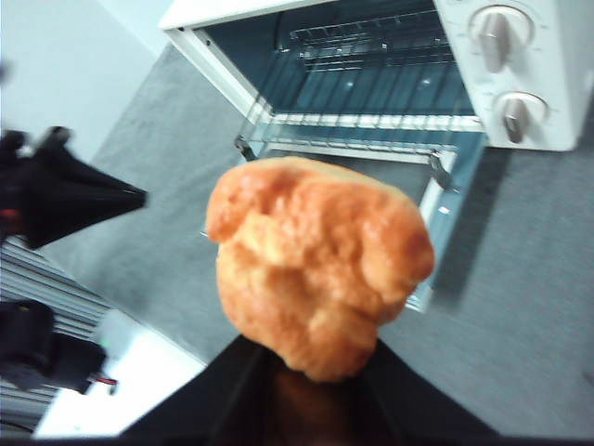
The distance between the lens and the open oven seen at column 520, row 83 is 0.283 meters.
The golden-brown bread seen at column 316, row 261 appears at a camera distance of 0.081 meters.
Looking through the camera, the point at column 262, row 56 is about 0.501 meters away.
Seen from the camera, the point at column 533, row 78 lies at a depth of 0.275 meters.
Relative to the camera, the point at column 353, row 85 sits at a depth of 0.498 meters.
From the viewpoint of this photo, the point at column 45, row 64 is 1.298 meters away.
Going straight from the point at column 262, row 56 to the open oven seen at column 520, row 83 covers 0.311 meters.
In this image, the depth of the point at column 173, row 346 is roughly 0.506 meters.
